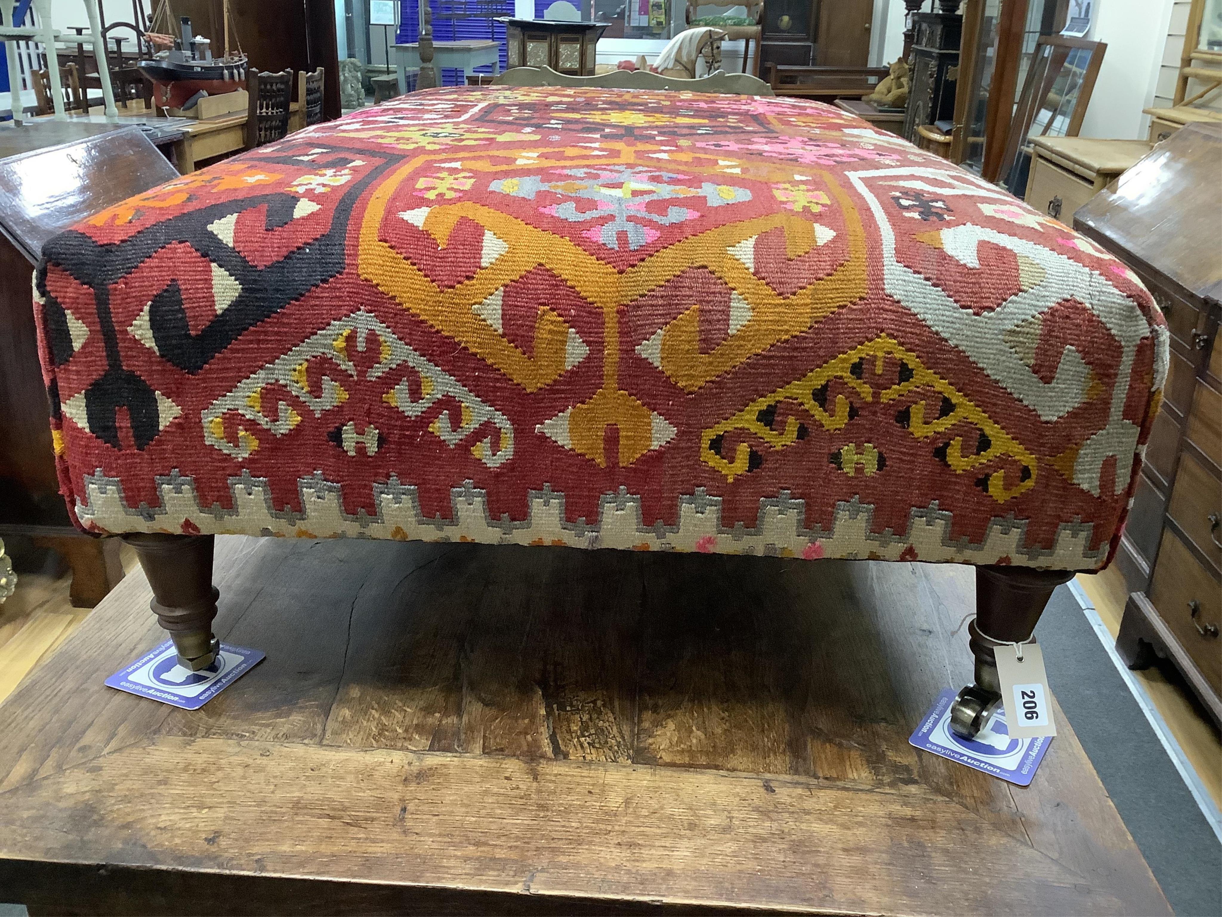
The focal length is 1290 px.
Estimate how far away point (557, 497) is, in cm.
92.9
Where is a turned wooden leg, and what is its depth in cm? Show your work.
Position in the image: (1000, 629)
Opposite edges: (959, 734), (1027, 567)
Size in pixels = sqrt((1027 - 959)**2 + (734 - 567)**2) = 180 px
Physical size ~ 13.6 cm
Depth = focal length * physical size / size in pixels = 1290 * 13.6 / 180 = 97.5 cm
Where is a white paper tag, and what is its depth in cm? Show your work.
Position in the image: (1025, 691)
Opposite edges: (1015, 647), (1035, 737)
Size in pixels = sqrt((1035 - 1015)**2 + (737 - 647)**2) = 92 px
Physical size ~ 7.0 cm
Depth = focal length * physical size / size in pixels = 1290 * 7.0 / 92 = 98.2 cm
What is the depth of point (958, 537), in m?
0.919
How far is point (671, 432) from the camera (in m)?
0.903
